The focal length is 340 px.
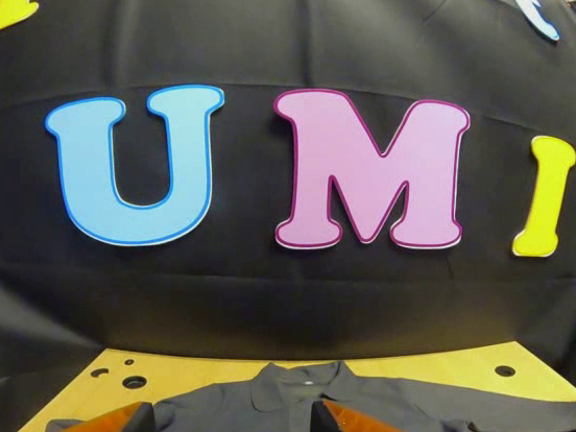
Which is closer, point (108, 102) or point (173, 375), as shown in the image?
point (108, 102)

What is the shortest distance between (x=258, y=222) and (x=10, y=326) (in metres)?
0.67

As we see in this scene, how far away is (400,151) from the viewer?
1.833ft

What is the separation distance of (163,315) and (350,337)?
15.44 inches

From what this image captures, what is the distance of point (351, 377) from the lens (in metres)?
0.61

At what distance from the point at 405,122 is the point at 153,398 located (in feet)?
2.46

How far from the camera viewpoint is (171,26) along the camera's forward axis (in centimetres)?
49.7

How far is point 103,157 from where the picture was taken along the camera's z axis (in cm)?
51.6

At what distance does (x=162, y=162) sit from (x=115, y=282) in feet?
0.94

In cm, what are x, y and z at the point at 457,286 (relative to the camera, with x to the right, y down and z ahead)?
(35.7, 15.1, 61.6)

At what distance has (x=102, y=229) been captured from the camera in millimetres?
536

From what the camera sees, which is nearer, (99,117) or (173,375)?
(99,117)

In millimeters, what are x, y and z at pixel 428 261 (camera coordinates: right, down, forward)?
(273, 90, 600)

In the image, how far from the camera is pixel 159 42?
0.50 meters

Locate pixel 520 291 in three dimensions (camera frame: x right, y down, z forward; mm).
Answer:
(561, 174, 636)

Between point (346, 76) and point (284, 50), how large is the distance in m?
0.12

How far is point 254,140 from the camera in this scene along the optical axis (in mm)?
546

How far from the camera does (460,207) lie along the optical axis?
1.913 feet

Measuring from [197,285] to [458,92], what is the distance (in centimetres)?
66.0

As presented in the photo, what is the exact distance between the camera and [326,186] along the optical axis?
562mm

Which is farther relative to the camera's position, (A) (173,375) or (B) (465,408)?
(A) (173,375)
